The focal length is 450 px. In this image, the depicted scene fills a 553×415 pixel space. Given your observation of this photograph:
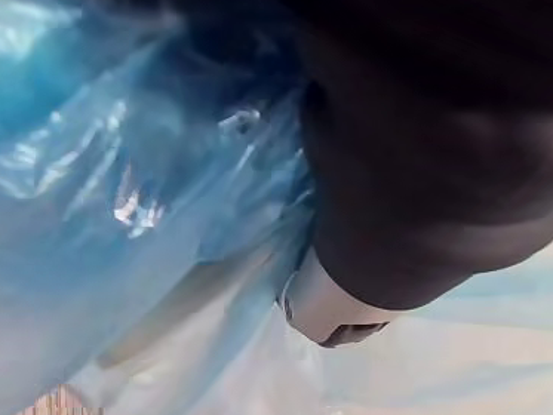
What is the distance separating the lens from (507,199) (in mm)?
82

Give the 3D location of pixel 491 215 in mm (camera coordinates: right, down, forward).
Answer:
(39, 1, 77)

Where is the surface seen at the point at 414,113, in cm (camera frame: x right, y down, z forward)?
(2.7, -1.9, 8.9)

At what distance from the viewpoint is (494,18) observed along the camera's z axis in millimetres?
70

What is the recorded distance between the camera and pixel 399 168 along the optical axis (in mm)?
99

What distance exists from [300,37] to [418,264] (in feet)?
0.197

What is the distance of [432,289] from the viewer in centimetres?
9.2

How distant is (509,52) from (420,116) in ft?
0.064

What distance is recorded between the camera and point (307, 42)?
0.071m

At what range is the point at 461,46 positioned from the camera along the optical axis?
76mm

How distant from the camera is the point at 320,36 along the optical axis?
7.3 centimetres

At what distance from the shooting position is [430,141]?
9.0 cm

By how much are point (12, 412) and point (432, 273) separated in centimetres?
18.2

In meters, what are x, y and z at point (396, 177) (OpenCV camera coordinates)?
(0.027, -0.007, 0.100)

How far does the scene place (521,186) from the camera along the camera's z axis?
85 millimetres
